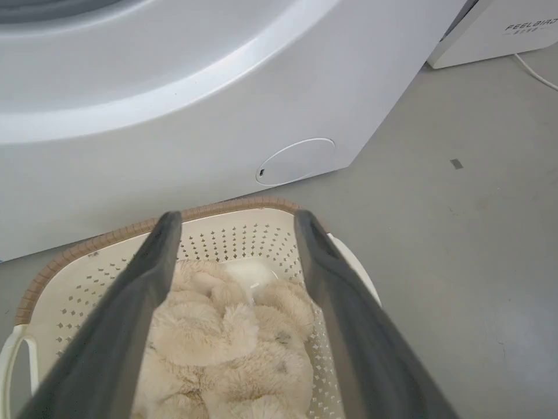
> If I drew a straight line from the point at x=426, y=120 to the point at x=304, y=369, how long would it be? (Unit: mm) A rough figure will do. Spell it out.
Five hundred twenty-three millimetres
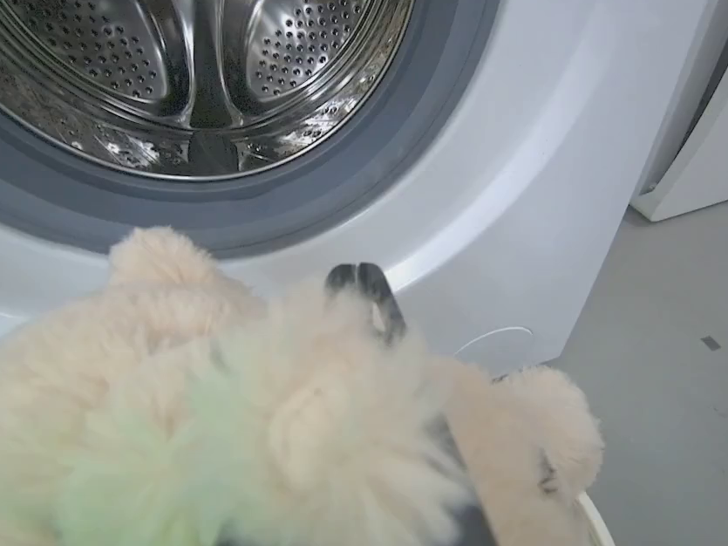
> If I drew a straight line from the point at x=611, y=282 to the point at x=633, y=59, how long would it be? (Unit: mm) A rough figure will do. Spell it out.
Four hundred seventy-four millimetres
